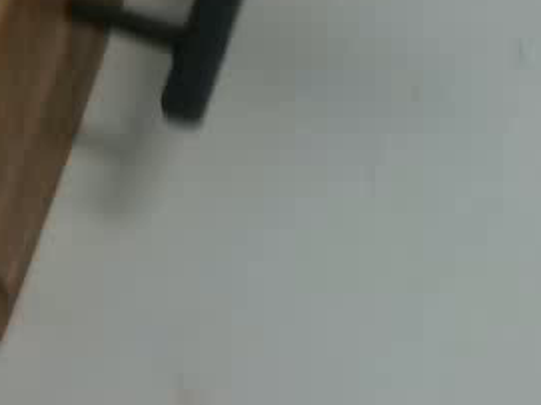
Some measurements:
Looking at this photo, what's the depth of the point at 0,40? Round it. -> Approximately 35 cm.
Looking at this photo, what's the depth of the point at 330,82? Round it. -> Approximately 48 cm.
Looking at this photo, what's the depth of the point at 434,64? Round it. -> Approximately 48 cm.
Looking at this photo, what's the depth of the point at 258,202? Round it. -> Approximately 46 cm.
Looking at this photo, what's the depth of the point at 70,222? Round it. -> Approximately 46 cm.
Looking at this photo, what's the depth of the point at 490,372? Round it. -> Approximately 44 cm.
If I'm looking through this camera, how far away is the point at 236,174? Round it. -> Approximately 47 cm.
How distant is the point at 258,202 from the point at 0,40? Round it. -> Approximately 14 cm.
